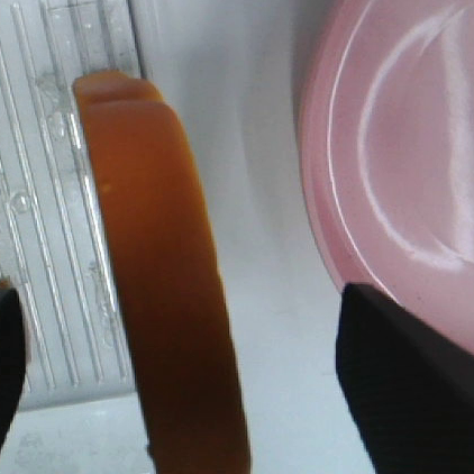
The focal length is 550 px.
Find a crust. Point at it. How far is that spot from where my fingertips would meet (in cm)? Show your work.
Where the fingertips would meet: at (178, 325), depth: about 12.1 cm
Crust: at (171, 306), depth: about 9.4 cm
Ahead = object depth - fingertip depth = 9.4 - 12.1 = -2.7 cm
Right of the fingertips: about -0.1 cm
Down from the fingertips: about -1.0 cm
Total distance = sqrt(ahead^2 + right^2 + down^2) = sqrt((-2.7)^2 + (-0.1)^2 + (-1.0)^2) = 2.9 cm
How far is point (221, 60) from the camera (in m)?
0.22
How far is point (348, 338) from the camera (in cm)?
11.4
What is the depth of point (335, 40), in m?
0.20
